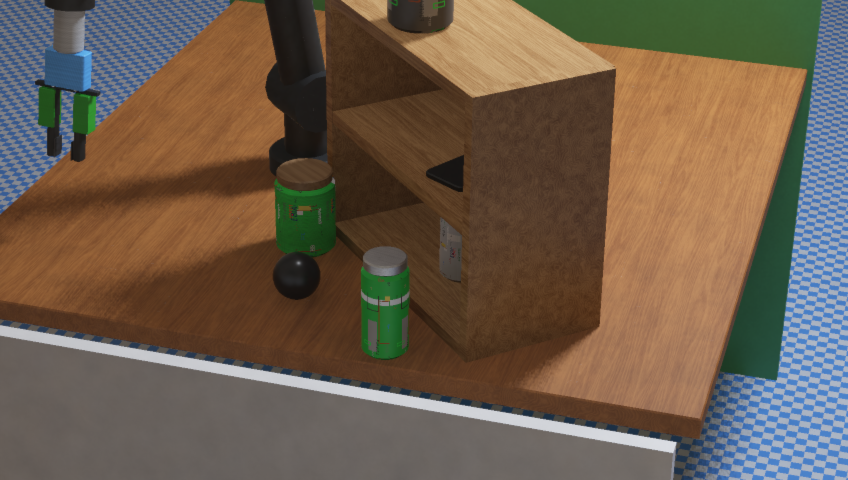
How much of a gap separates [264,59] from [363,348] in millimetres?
995

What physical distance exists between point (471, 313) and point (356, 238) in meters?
0.339

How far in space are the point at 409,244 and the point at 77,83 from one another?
1.672 ft

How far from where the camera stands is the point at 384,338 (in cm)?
234.5

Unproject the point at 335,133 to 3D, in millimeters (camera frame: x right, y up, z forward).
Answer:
(-123, 148, 2595)

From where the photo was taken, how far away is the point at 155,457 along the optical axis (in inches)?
82.76

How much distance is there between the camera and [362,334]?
2366 millimetres

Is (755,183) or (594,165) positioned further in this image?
(755,183)

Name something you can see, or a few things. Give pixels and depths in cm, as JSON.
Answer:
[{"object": "ball", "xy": [296, 275], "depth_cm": 246.0}]

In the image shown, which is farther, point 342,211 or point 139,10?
point 139,10

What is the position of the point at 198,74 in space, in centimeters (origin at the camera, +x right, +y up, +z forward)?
(-38.4, 28.2, 317.4)

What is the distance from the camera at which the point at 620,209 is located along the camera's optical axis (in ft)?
9.007

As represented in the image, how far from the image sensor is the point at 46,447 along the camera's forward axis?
214.3 cm

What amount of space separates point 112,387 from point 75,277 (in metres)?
0.503

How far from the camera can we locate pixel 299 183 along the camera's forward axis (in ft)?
8.350

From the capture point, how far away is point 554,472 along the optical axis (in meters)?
1.952

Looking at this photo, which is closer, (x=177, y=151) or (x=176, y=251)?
(x=176, y=251)

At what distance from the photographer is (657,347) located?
2.401 metres
